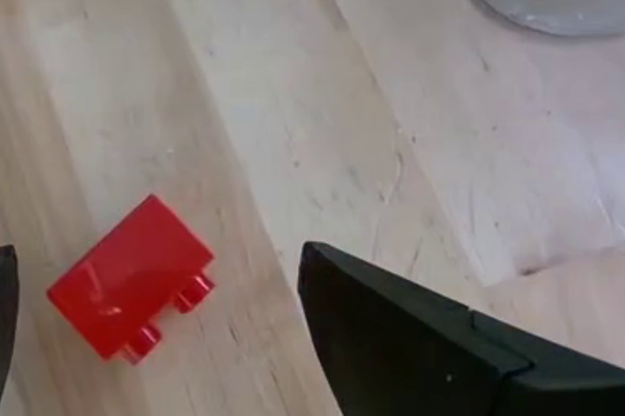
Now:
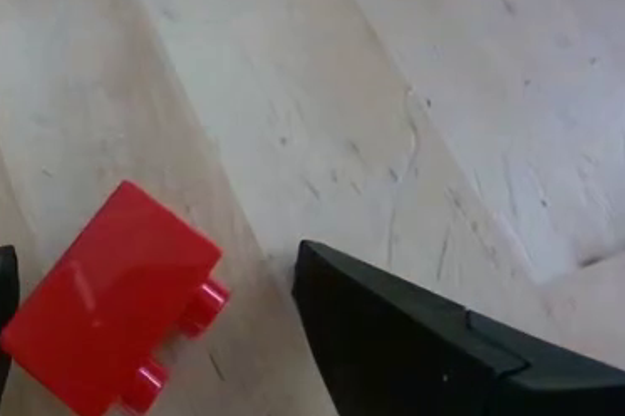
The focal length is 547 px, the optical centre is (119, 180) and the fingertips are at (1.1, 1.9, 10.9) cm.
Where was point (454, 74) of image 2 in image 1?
[437, 118]
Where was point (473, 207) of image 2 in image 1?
[442, 225]
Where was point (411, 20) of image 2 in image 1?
[406, 71]
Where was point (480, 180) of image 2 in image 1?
[449, 204]
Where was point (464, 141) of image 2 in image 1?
[440, 173]
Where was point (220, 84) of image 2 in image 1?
[249, 115]
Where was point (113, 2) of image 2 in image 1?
[164, 40]
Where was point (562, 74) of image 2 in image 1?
[522, 123]
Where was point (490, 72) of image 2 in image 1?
[465, 118]
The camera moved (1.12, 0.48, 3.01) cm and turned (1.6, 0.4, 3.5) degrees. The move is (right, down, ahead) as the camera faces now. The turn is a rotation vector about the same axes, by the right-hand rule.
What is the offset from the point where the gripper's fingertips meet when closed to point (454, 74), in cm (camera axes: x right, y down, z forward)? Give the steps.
Match in image 1: (437, 118)
Lens distortion: small
Without the rotation = (437, 118) rotated by (-1.6, -0.4, -3.5) degrees = (427, 115)
Shift in y = 115 - 74 = 41 px
Pixels from centre = 115 - 180 = -65 px
Depth = (focal length * move down - pixels from centre * move ahead) / shift = (547 * 0.48 - (-65) * 3.01) / 41 = (262.56 - (-195.65)) / 41 = 458.21 / 41 = 11.2 cm
Right of the camera = (x - centre x) * depth / focal length = (454 - 119) * 11.2 / 547 = 6.9 cm
Down from the camera = (y - centre y) * depth / focal length = (74 - 180) * 11.2 / 547 = -2.2 cm
Offset = (right, down, depth) - fingertips = (6.9, -2.2, 11.2) - (1.1, 1.9, 10.9) = (5.8, -4.1, 0.3) cm
If I closed now, would that point be between the fingertips? no
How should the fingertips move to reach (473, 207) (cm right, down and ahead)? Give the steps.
Match in image 1: (442, 225)
Lens distortion: small
Without the rotation = (442, 225) rotated by (-1.6, -0.4, -3.5) degrees = (440, 221)
Shift in x = 440 - 473 = -33 px
Pixels from centre = 440 - 119 = 321 px
Depth = (focal length * move right - pixels from centre * move ahead) / shift = (547 * 1.12 - 321 * 3.01) / (-33) = (612.64 - 966.21) / (-33) = -353.57 / (-33) = 10.7 cm
Right of the camera = (x - centre x) * depth / focal length = (473 - 119) * 10.7 / 547 = 6.9 cm
Down from the camera = (y - centre y) * depth / focal length = (207 - 180) * 10.7 / 547 = 0.5 cm
Offset = (right, down, depth) - fingertips = (6.9, 0.5, 10.7) - (1.1, 1.9, 10.9) = (5.8, -1.4, -0.2) cm
If I closed now, would that point be between the fingertips? no
